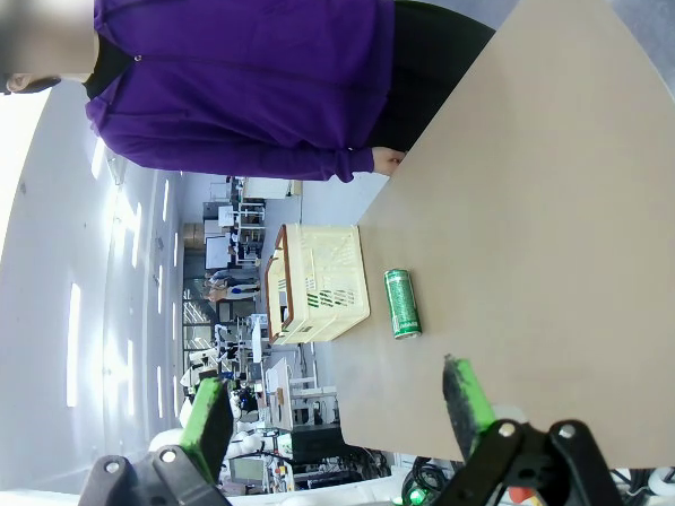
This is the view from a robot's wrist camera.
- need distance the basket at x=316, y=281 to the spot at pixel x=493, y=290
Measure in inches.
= 15.4
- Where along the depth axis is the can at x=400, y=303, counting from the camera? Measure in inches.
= 26.2
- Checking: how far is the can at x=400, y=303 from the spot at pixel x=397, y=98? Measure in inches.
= 14.0
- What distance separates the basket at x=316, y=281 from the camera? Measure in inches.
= 32.0
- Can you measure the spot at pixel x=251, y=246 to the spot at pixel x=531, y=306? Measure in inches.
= 184.1
